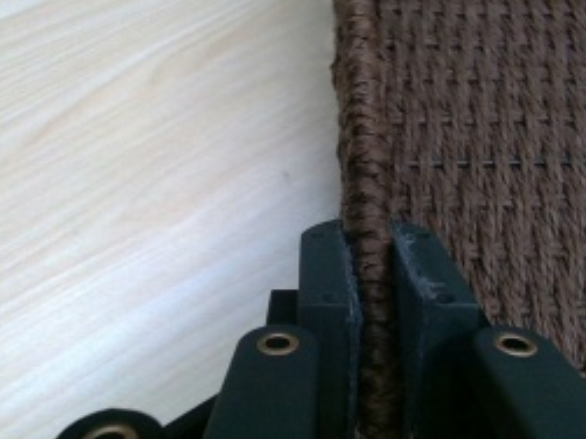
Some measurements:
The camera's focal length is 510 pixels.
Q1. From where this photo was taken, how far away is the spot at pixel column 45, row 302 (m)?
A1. 0.219 m

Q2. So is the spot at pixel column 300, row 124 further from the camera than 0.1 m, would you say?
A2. yes

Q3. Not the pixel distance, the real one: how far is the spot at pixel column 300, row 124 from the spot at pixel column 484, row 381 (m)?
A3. 0.202 m

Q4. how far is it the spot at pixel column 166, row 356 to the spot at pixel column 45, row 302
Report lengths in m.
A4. 0.059 m

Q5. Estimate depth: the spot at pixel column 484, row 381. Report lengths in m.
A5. 0.066 m

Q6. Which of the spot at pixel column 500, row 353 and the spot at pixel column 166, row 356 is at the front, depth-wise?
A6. the spot at pixel column 500, row 353

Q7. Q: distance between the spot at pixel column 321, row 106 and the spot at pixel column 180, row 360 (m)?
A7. 0.140 m

